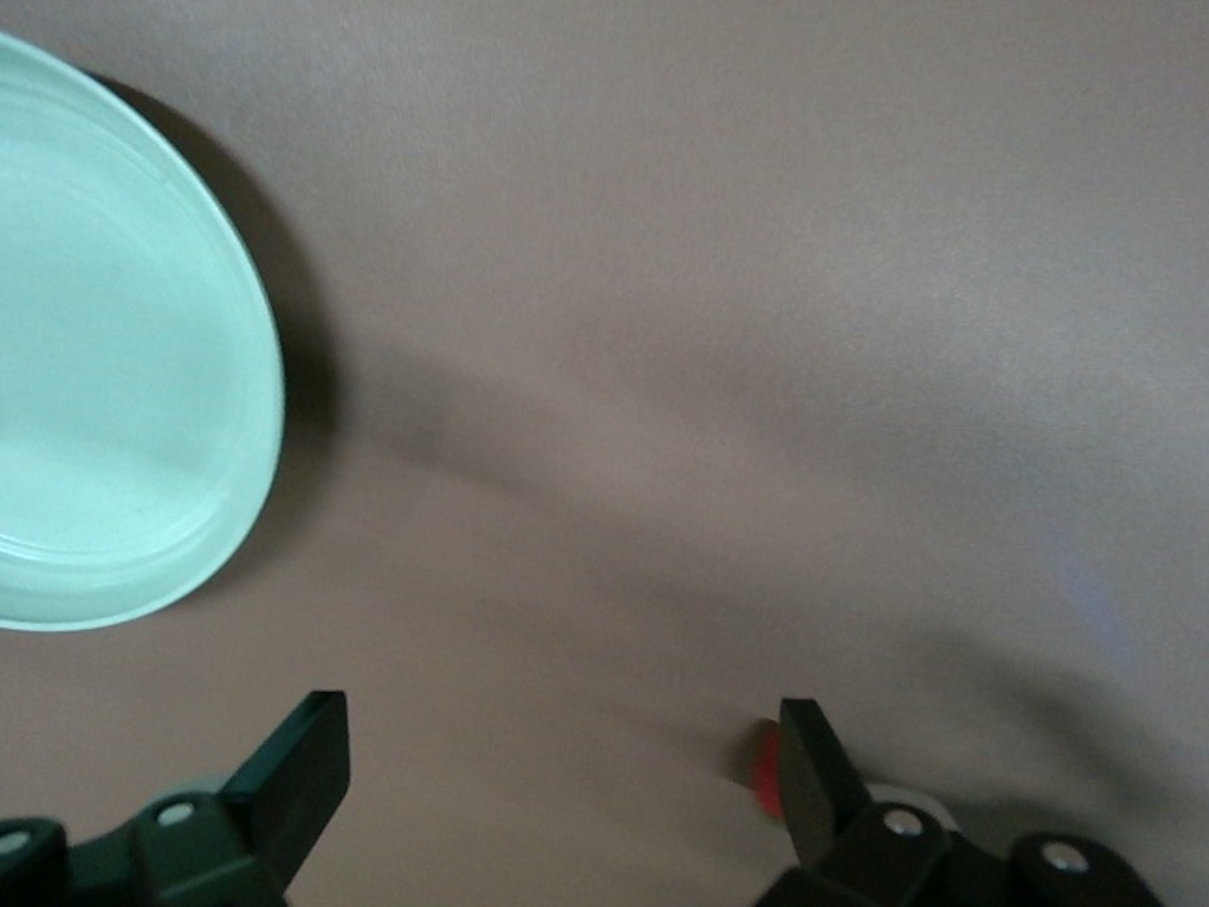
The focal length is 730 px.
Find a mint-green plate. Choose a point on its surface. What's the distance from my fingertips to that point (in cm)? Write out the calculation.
Where the fingertips would meet: at (564, 738), depth ≈ 16.4 cm
Mint-green plate: at (140, 358), depth ≈ 25.5 cm
Ahead = object depth - fingertip depth = 25.5 - 16.4 = 9.1 cm
Right of the fingertips ≈ -15.5 cm
Down from the fingertips ≈ -9.9 cm
Distance = √(ahead² + right² + down²) = √(9.1² + (-15.5)² + (-9.9)²) = 20.5 cm
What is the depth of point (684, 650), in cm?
29.5
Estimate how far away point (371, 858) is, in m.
0.331
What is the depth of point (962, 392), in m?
0.261
